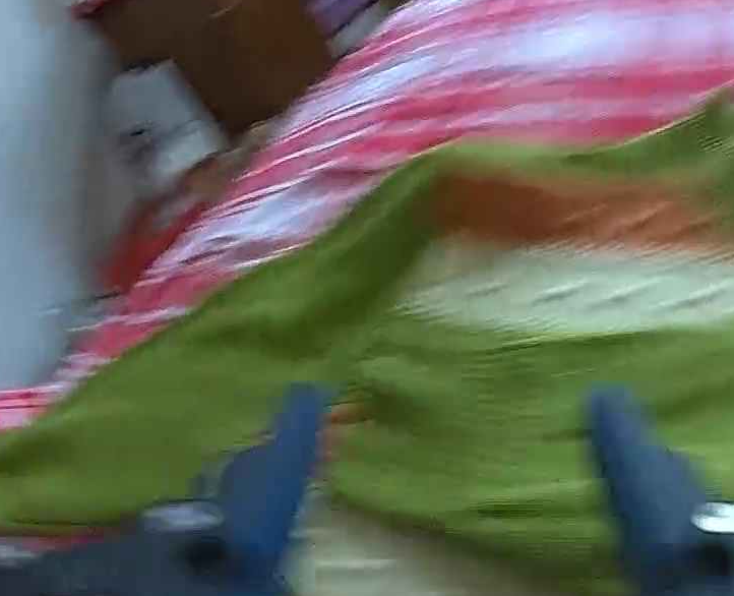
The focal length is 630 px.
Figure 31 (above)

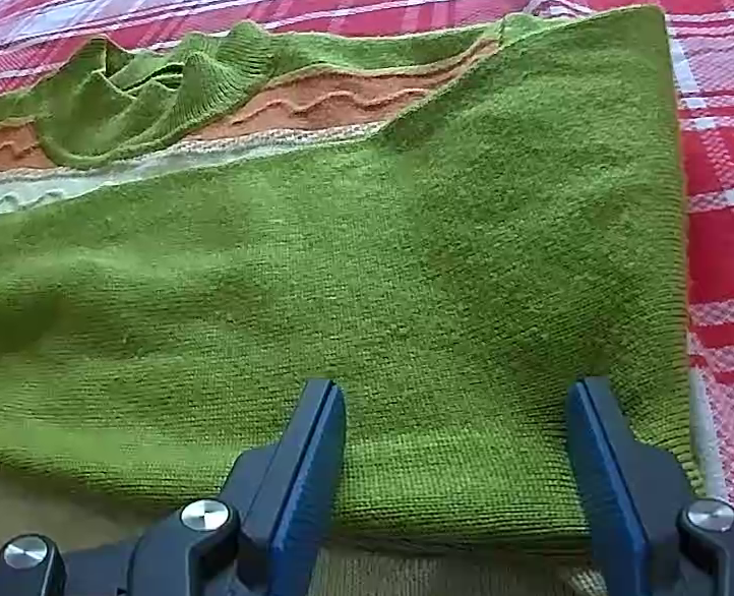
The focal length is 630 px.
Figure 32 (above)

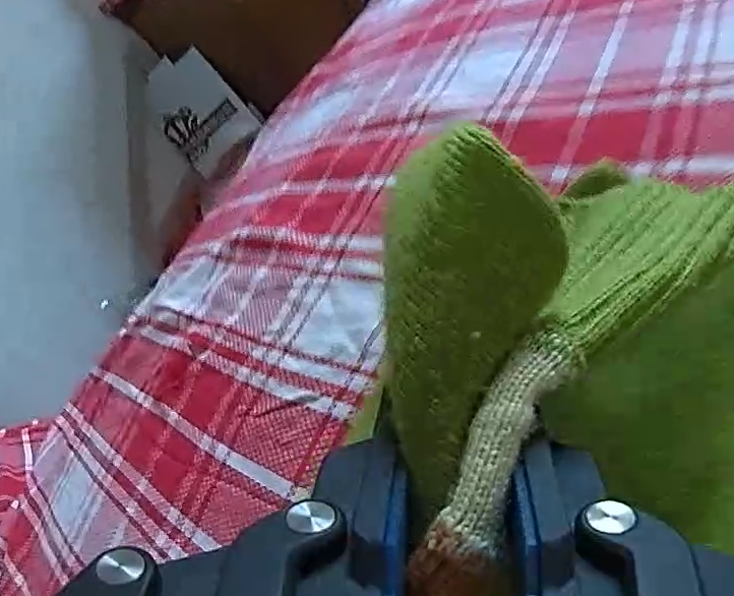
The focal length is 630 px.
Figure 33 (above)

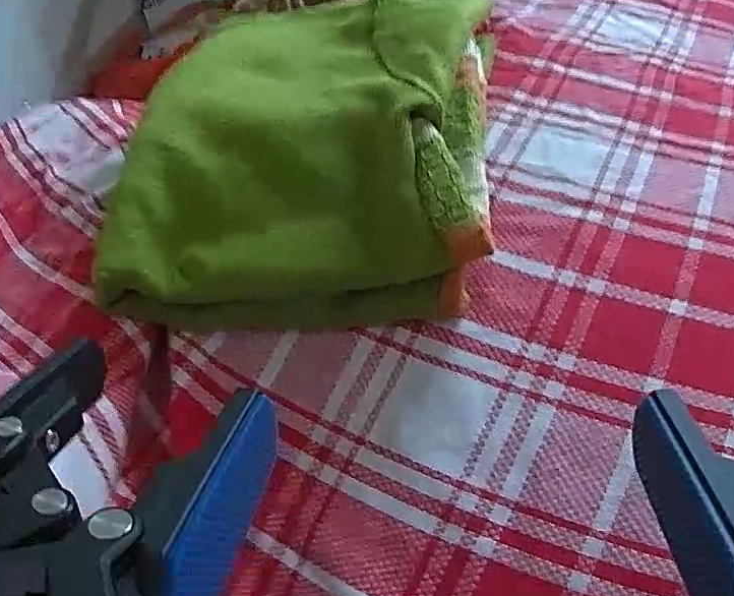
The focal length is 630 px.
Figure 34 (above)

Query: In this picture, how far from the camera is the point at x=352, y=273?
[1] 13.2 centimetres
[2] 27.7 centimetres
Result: 2
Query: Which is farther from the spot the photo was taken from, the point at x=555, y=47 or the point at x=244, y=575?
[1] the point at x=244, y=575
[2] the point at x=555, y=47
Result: 2
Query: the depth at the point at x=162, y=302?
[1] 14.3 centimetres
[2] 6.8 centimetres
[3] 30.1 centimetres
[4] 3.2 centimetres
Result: 3
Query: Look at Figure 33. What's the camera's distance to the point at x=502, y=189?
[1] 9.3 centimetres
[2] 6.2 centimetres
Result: 1
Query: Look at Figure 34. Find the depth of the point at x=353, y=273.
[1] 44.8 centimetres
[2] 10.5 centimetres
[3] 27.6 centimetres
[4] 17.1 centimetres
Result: 3
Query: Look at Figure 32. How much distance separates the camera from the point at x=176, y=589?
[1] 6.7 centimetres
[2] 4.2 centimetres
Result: 1
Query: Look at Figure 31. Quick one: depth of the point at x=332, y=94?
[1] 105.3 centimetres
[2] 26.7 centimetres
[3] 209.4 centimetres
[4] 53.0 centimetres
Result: 4
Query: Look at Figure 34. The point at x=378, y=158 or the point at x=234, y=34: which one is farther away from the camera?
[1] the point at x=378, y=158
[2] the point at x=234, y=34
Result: 2
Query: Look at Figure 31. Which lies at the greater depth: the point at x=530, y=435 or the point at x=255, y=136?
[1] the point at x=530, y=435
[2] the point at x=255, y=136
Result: 2
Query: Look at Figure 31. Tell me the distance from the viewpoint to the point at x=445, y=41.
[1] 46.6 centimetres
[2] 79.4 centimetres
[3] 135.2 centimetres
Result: 1
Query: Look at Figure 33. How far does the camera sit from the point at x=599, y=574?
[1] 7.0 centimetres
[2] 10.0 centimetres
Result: 1
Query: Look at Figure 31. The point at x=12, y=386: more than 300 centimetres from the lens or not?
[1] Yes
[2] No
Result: 2
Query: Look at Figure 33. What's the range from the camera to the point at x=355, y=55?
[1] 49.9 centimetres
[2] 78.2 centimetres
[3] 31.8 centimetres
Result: 1
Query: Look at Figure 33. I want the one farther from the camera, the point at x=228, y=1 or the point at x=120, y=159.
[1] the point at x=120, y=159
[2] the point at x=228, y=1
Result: 1
